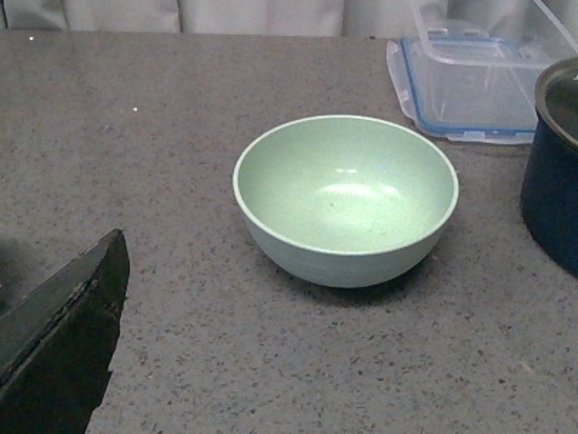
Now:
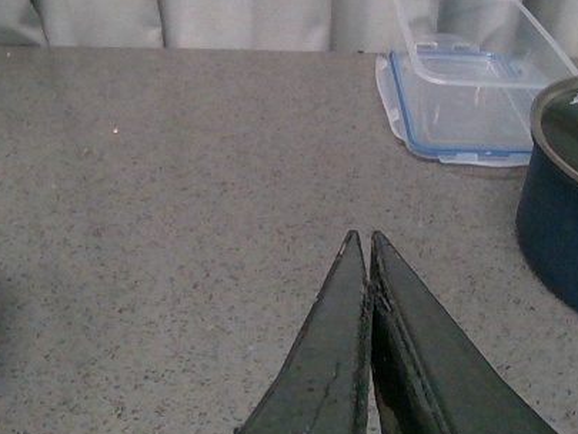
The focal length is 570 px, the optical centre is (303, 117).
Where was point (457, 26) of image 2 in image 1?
[467, 13]
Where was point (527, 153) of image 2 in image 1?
[532, 131]
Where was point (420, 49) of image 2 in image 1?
[430, 34]
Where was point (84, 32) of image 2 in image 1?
[104, 17]
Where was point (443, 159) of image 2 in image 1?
[451, 137]
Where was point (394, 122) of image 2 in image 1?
[404, 102]
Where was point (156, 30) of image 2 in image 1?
[173, 15]
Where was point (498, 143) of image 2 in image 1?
[505, 122]
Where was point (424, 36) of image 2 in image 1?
[435, 22]
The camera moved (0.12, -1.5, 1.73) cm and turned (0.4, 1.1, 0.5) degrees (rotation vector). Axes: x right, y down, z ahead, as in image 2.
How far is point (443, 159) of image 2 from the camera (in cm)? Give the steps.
Match in image 1: (451, 137)
Lens distortion: small
Without the rotation = (451, 137) rotated by (-0.4, -1.1, -0.5) degrees = (440, 140)
Shift in y = 140 - 159 = -19 px
Pixels from centre = 140 - 117 = 23 px
Depth = (focal length · move down - pixels from centre · move ahead) / shift = (570 · (-1.5) - 23 · 1.73) / (-19) = (-855 - 39.79) / (-19) = -894.79 / (-19) = 47.1 cm
